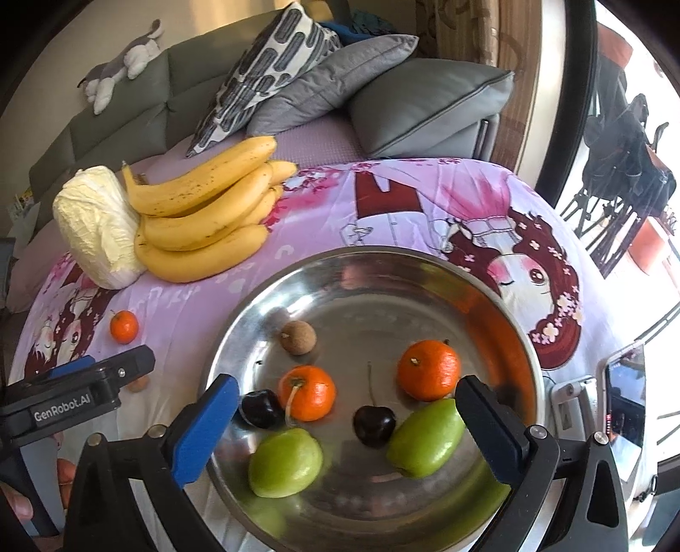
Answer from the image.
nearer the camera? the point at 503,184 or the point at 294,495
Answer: The point at 294,495
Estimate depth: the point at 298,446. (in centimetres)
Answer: 13.4 cm
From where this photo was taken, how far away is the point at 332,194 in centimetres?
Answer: 32.2 cm
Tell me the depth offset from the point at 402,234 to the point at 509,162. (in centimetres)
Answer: 21.6 cm
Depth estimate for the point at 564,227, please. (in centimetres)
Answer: 25.5 cm
